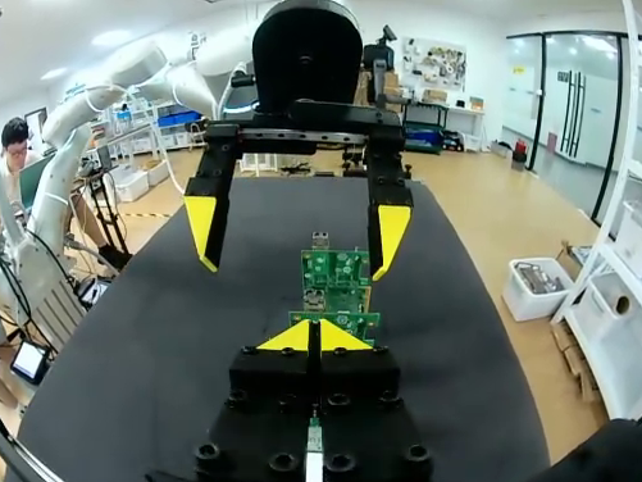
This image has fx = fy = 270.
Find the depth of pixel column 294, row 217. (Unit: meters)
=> Approximately 0.603 meters.
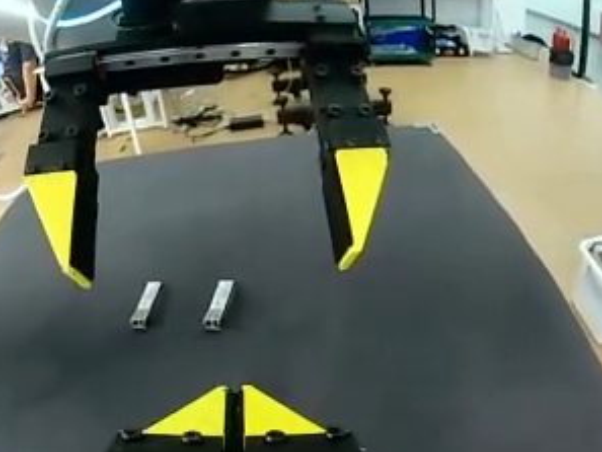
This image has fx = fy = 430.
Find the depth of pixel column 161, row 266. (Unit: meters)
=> Approximately 0.421 meters.
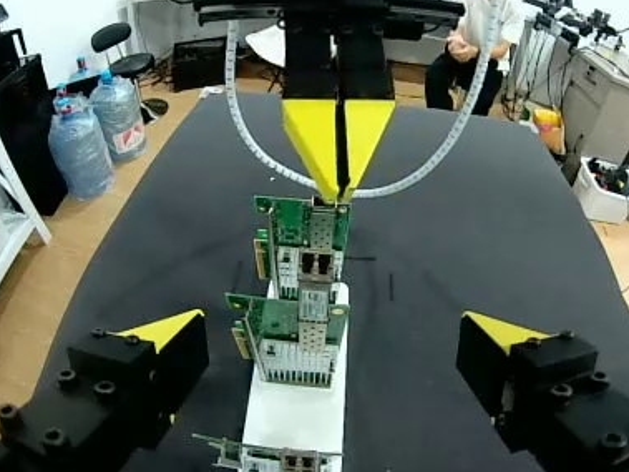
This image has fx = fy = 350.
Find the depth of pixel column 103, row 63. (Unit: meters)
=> Approximately 1.912 meters.
